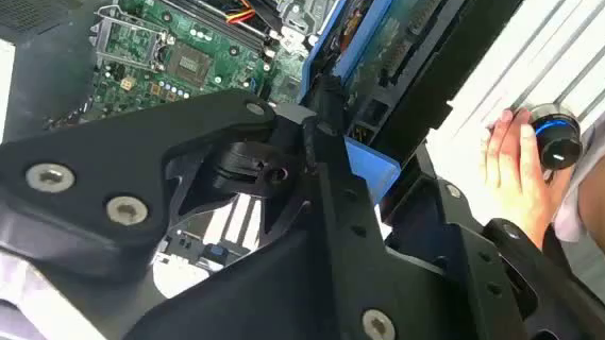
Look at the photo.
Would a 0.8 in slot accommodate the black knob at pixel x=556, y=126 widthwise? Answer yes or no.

no

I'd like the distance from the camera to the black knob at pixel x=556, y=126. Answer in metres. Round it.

0.47

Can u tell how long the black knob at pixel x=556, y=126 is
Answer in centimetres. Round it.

7

